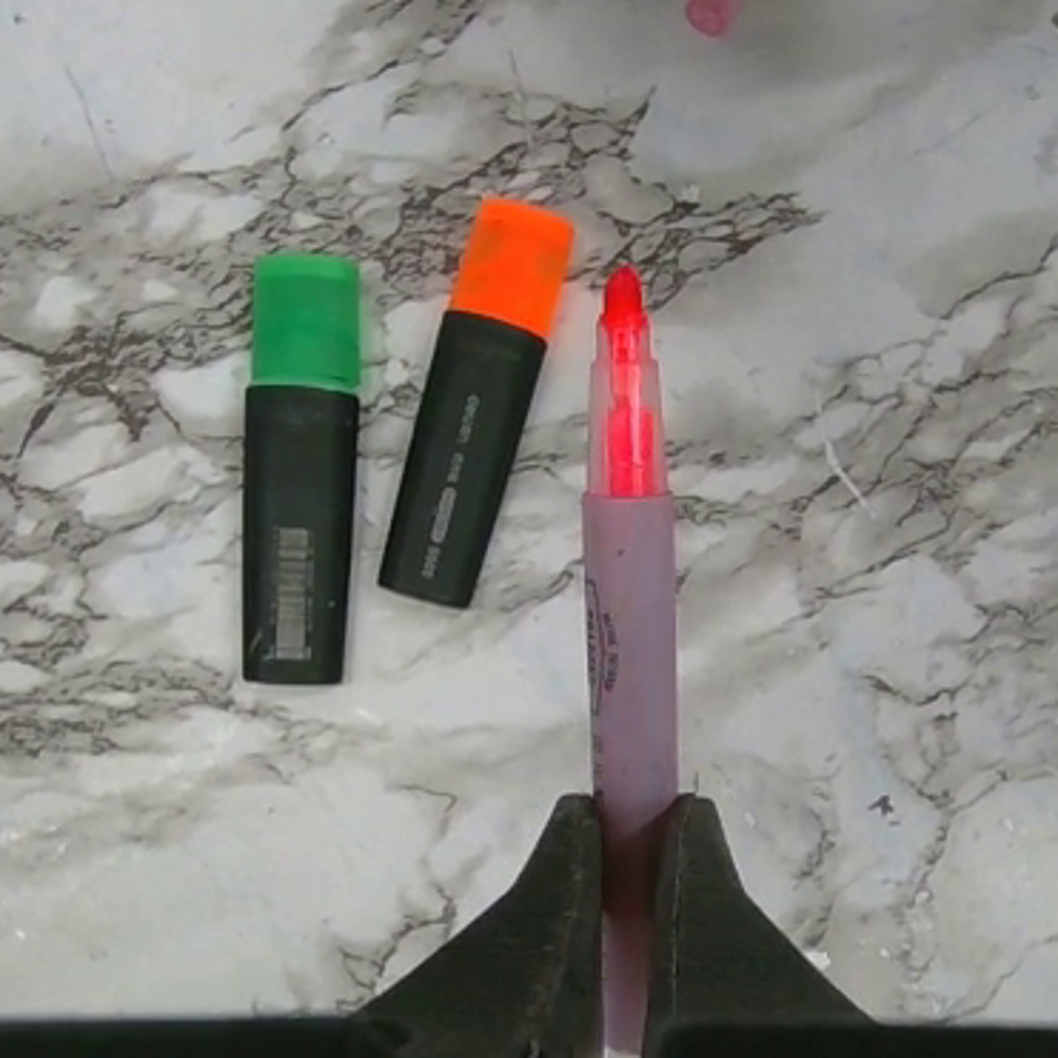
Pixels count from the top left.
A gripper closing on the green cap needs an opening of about 0.025m.
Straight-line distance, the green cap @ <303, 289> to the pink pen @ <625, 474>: 0.186m.
